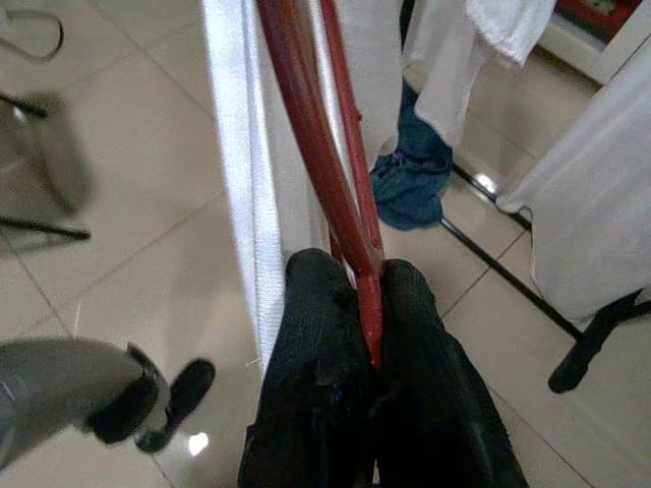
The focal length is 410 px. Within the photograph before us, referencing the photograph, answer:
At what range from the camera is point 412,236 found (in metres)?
0.945

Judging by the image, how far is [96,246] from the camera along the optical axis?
90.6 centimetres

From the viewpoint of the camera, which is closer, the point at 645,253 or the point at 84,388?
the point at 84,388

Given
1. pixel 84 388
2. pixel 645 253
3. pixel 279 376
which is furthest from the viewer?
pixel 645 253

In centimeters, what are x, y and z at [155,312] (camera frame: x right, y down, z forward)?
(-35.7, 15.2, 85.0)

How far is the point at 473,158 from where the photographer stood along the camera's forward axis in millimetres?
1071

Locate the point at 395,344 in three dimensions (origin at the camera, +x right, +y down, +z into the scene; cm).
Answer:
(1.1, 1.7, 6.5)

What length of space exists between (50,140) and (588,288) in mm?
1275

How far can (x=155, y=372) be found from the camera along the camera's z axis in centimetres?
54.3

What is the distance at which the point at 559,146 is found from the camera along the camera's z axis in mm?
766

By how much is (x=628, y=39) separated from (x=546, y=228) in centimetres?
55.9

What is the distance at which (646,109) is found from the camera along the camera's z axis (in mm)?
607

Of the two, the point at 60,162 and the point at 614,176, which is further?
the point at 60,162

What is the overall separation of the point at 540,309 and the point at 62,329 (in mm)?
1008

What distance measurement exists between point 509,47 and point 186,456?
82.6cm

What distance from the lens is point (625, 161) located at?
662mm

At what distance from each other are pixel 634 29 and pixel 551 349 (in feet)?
2.618

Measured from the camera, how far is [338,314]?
2.69 inches

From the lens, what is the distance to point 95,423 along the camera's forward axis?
439 mm

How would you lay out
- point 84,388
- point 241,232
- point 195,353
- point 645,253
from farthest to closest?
point 195,353 → point 645,253 → point 84,388 → point 241,232

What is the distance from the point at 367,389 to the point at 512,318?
91.4 centimetres

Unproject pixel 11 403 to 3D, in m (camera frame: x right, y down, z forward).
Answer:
(-0.248, 0.129, 0.321)
